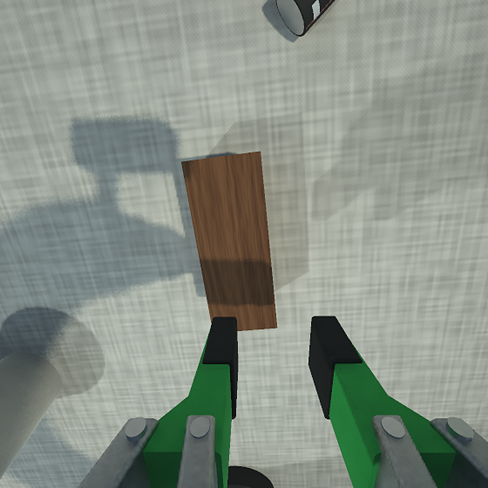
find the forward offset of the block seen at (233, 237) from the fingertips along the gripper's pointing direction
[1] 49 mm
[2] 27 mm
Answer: [1]
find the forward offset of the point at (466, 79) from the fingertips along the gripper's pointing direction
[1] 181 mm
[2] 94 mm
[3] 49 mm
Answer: [2]
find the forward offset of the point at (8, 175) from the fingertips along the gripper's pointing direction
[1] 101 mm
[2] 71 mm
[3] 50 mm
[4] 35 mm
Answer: [1]
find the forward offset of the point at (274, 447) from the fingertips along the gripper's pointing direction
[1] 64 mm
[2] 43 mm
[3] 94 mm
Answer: [3]
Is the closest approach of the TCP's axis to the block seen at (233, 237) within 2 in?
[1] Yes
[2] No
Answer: [1]
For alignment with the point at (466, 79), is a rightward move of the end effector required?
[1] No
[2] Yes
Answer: [2]
